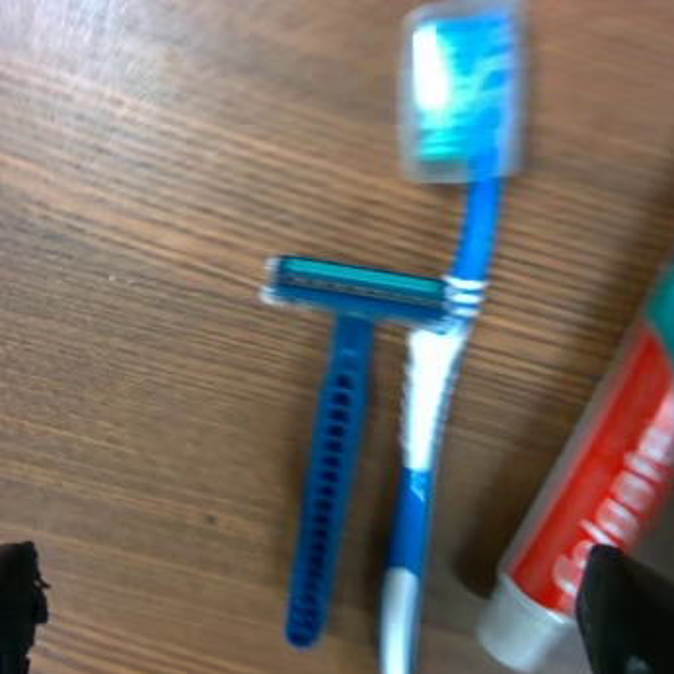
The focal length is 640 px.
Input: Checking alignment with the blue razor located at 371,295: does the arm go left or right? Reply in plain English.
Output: Right, no doubt.
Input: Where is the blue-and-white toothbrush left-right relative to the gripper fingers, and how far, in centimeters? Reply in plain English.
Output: That's 3.3 cm to the right.
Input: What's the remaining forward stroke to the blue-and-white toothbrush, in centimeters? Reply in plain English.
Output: Around 7.9 cm to go.
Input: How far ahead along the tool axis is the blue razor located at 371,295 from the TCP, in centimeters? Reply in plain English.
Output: Looks like 7.0 cm.
